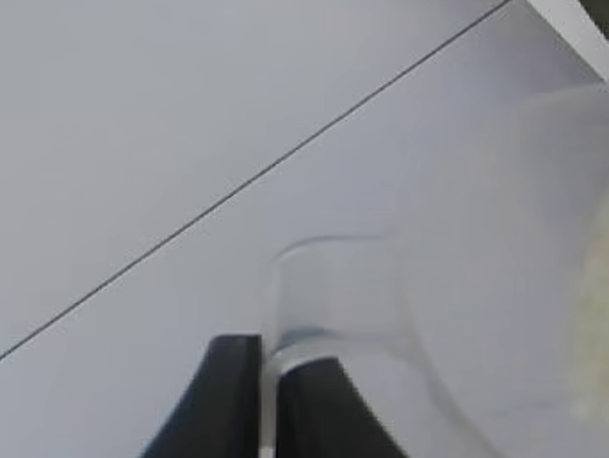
depth at the point at column 152, row 100: 54 cm
Euclidean distance the point at column 18, row 218 to the point at column 271, row 261: 15 cm
measured depth of the point at column 18, row 218: 52 cm
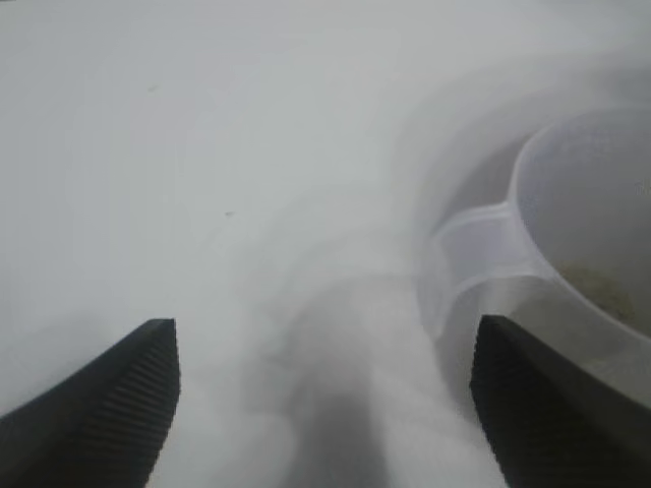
depth at the point at column 34, row 424: 8 cm
Euclidean distance the point at column 34, row 424 to the point at column 595, row 102: 28 cm
measured depth of the point at column 595, row 102: 27 cm
